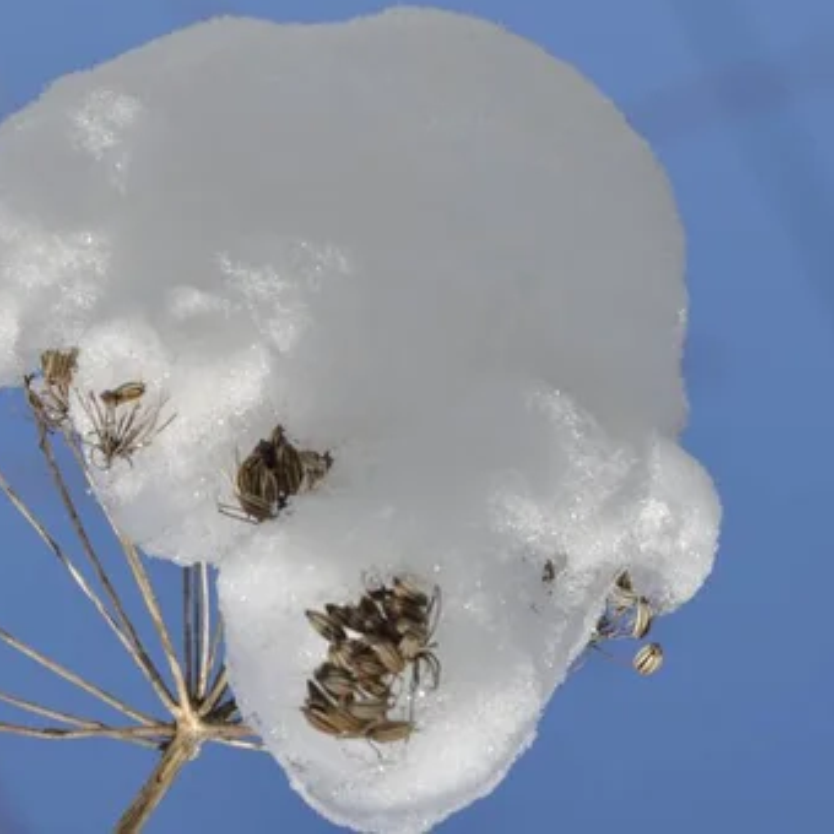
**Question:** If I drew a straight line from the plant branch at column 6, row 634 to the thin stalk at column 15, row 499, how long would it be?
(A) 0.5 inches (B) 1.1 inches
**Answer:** (A)

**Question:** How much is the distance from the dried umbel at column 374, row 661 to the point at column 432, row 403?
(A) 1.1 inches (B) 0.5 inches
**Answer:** (A)

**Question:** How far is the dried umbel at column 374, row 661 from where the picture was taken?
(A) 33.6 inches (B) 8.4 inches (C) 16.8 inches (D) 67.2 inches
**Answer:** (B)

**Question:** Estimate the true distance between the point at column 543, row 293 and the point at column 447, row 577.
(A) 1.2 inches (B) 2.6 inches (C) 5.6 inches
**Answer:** (A)

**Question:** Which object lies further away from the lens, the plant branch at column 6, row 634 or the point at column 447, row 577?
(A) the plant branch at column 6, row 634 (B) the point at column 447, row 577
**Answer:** (A)

